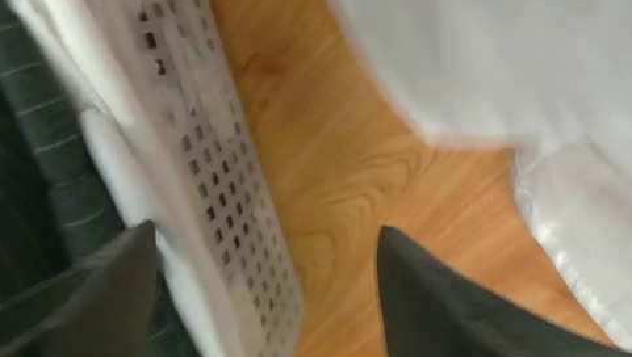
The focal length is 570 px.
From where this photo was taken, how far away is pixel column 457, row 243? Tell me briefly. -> Pixel column 457, row 243 is at a depth of 275mm.
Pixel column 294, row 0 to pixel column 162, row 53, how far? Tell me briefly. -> The direct distance between pixel column 294, row 0 and pixel column 162, row 53 works out to 74mm.
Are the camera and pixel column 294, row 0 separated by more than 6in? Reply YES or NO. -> YES
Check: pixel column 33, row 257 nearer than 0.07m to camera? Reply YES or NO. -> NO
